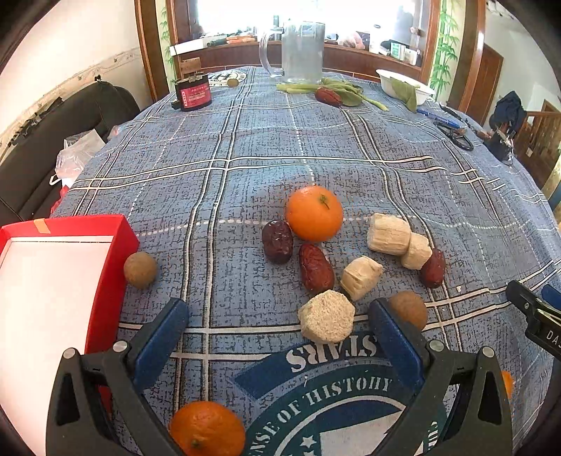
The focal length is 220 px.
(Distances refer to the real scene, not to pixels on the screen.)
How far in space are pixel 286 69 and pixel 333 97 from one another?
4.69 inches

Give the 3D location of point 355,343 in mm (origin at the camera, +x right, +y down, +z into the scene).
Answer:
(38, 52, 93)

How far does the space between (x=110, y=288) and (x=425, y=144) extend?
344 mm

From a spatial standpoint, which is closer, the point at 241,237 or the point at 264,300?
the point at 264,300

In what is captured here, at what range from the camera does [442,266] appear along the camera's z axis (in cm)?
10.1

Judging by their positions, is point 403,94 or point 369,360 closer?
point 369,360

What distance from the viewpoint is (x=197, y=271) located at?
11.6cm

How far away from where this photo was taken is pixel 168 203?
15.0 centimetres

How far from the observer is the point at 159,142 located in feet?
0.700

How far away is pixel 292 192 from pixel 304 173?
0.090 feet

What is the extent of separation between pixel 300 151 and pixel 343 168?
1.74 inches

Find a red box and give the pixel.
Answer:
(53, 281)

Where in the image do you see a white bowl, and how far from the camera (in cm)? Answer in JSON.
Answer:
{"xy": [388, 85], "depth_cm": 34.4}

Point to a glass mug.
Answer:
[302,49]

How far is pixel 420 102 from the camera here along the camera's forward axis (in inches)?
12.15

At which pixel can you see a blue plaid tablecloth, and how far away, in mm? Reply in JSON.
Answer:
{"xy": [245, 140], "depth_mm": 202}

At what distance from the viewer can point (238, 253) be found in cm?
12.3

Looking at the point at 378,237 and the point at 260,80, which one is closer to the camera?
the point at 378,237

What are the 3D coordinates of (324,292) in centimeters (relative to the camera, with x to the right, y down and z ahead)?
(2.2, 2.7, 10.1)

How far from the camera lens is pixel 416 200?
0.151 m

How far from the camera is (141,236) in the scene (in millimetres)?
131
